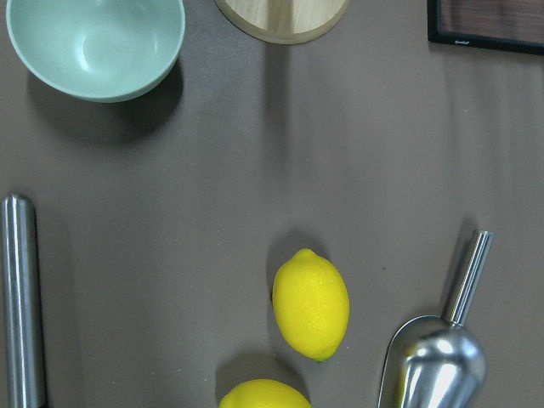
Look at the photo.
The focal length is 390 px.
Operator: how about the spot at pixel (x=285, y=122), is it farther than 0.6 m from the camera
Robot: No.
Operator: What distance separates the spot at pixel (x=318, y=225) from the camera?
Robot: Roughly 0.381 m.
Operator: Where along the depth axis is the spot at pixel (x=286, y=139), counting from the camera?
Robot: Roughly 0.384 m.
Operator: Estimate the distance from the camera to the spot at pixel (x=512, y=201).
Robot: Roughly 0.418 m.
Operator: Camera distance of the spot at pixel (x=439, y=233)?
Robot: Roughly 0.400 m.
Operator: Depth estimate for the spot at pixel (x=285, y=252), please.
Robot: Roughly 0.373 m.
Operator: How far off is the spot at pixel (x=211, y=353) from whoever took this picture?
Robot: Roughly 0.353 m.
